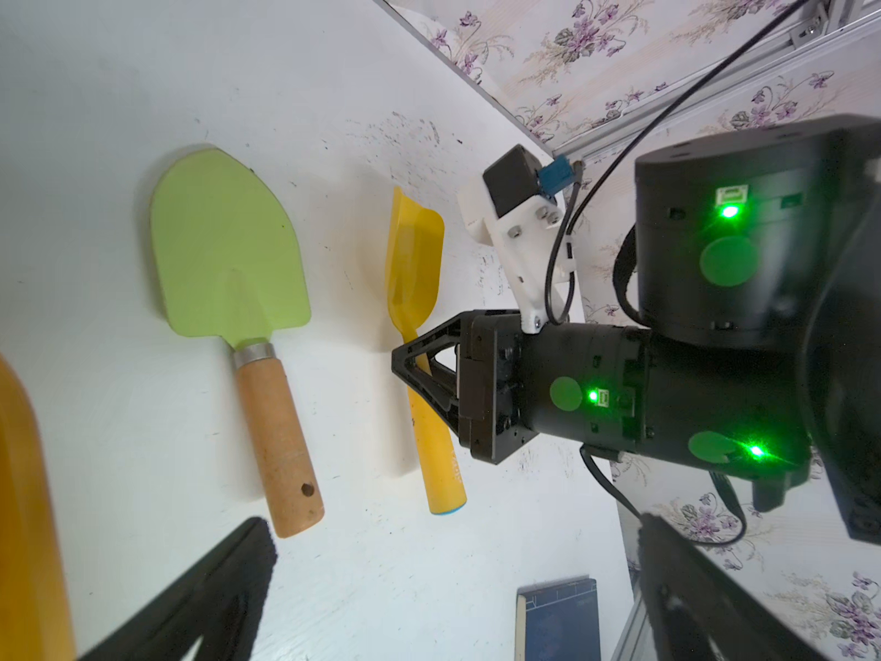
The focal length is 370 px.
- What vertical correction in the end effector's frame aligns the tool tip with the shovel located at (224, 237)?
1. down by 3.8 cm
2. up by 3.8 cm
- 2
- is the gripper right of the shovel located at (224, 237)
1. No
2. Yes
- 2
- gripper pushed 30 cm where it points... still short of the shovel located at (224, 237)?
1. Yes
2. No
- 2
